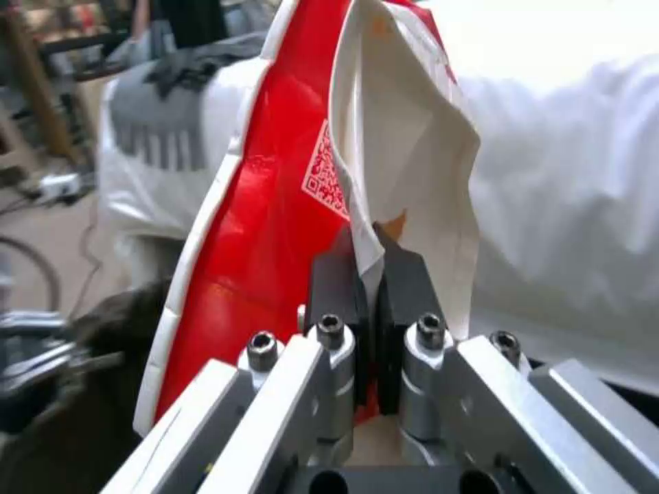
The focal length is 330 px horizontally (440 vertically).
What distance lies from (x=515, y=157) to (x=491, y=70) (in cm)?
7.3

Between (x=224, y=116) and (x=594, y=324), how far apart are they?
1.977 feet

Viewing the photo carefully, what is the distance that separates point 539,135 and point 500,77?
0.06m

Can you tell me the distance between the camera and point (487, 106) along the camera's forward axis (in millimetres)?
344

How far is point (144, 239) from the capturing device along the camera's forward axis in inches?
42.27

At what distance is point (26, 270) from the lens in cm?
141.2

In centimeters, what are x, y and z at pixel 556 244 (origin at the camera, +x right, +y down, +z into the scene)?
(21.9, 0.2, 32.6)

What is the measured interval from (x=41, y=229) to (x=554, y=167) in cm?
217.3

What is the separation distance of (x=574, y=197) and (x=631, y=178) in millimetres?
40

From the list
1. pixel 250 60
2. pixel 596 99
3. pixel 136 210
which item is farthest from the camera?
pixel 136 210

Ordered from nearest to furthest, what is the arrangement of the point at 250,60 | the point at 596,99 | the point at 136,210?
the point at 596,99
the point at 250,60
the point at 136,210

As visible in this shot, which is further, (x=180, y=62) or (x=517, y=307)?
(x=180, y=62)

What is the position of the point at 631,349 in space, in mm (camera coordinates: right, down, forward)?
(288, 78, 321)

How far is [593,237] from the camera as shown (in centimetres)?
30.5

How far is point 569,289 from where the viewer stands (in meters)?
0.33

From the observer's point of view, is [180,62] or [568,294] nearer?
[568,294]

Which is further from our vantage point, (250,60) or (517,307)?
(250,60)

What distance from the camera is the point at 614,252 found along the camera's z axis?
299mm

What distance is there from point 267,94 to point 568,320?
0.35m

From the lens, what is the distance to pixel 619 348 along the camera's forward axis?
32.8cm

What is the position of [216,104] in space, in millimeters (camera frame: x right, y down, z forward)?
(-221, -198, 641)

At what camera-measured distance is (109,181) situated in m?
1.01

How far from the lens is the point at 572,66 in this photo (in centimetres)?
31.2
